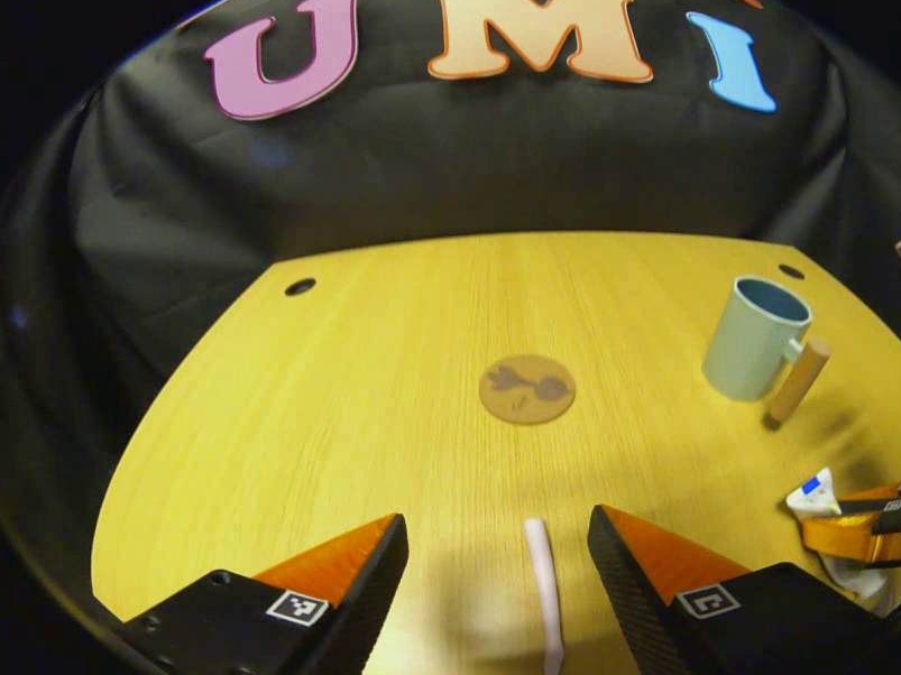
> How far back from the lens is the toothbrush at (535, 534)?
17.9 cm
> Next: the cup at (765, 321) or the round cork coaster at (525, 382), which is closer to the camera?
the cup
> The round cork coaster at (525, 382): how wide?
7.2 cm
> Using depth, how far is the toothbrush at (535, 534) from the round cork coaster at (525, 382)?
13.3 cm
